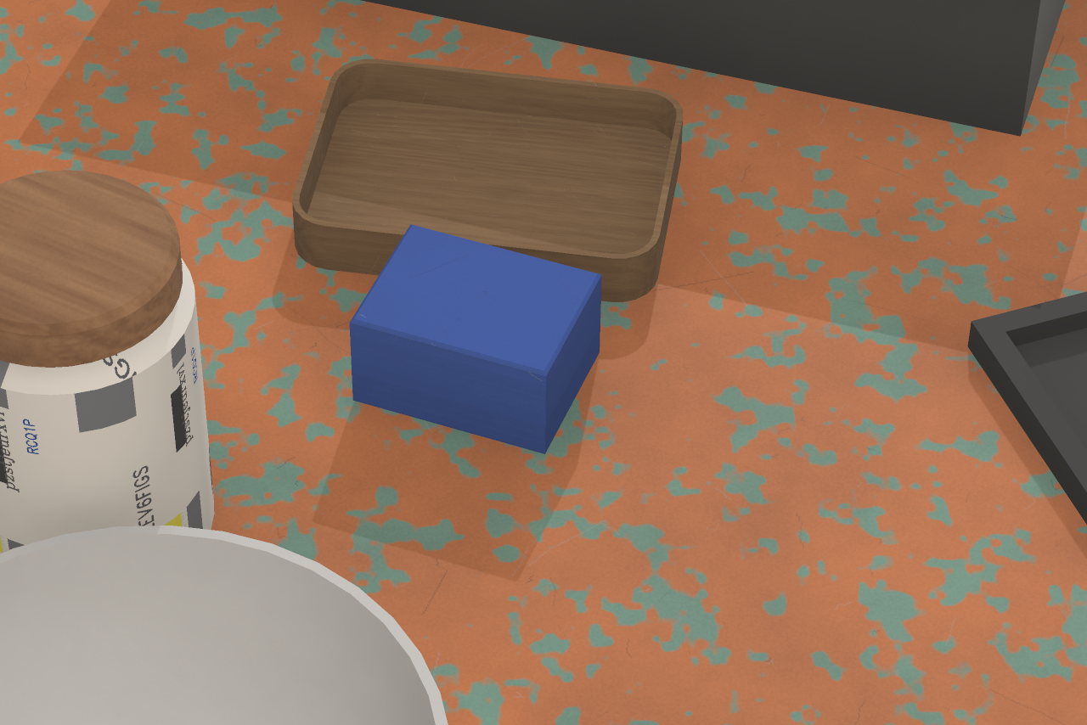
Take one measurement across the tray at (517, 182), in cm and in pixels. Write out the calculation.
True size ≈ 11.3 cm
Opposite edges: (305, 158), (672, 200)
Apparent size = √((672 − 305)² + (200 − 158)²) = 369 px
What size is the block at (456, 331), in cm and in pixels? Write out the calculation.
True size ≈ 7.0 cm
Opposite edges: (360, 304), (589, 369)
Apparent size = √((589 − 360)² + (369 − 304)²) = 238 px
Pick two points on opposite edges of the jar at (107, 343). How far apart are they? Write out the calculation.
True size ≈ 9.2 cm
Opposite edges: (107, 175), (107, 527)
Apparent size = 527 − 175 = 352 px
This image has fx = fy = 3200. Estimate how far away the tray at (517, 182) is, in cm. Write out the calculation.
Depth = focal length × true size ÷ apparent size = 3200 × 11.3 ÷ 369 = 98.0 cm
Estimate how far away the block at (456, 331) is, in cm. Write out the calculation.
Depth = focal length × true size ÷ apparent size = 3200 × 7.0 ÷ 238 = 94.1 cm
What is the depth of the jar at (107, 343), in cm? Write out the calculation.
Depth = focal length × true size ÷ apparent size = 3200 × 9.2 ÷ 352 = 83.6 cm
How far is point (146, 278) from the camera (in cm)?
80.3
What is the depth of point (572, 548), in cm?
88.2
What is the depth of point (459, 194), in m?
0.983
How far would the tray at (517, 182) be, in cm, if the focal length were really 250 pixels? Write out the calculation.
Depth = focal length × true size ÷ apparent size = 250 × 11.3 ÷ 369 = 7.7 cm
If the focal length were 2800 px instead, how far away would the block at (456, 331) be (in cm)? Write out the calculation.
Depth = focal length × true size ÷ apparent size = 2800 × 7.0 ÷ 238 = 82.4 cm
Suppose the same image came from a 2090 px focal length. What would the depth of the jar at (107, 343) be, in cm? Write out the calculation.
Depth = focal length × true size ÷ apparent size = 2090 × 9.2 ÷ 352 = 54.6 cm
